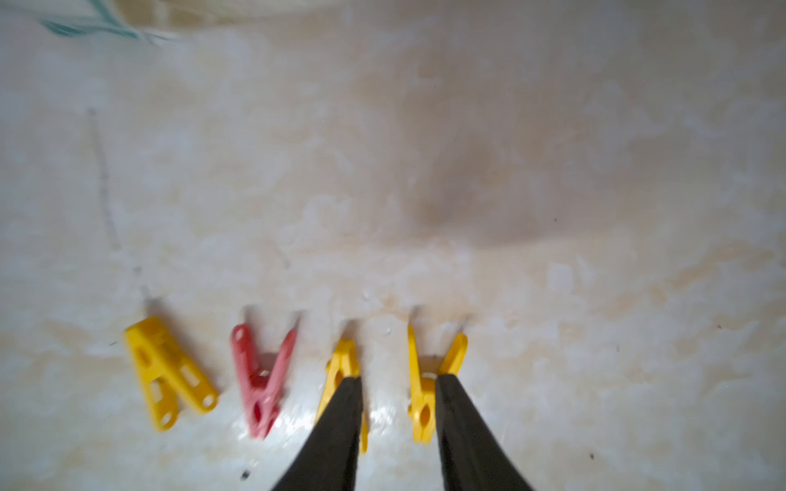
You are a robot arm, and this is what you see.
To make more packing room between the gripper and the pink-red plastic clothespin at (260, 387), which direction should the pink-red plastic clothespin at (260, 387) be pushed, as seen from the camera, left or right?
left
Would it be wrong to say the pink-red plastic clothespin at (260, 387) is in the right half of the picture?
yes
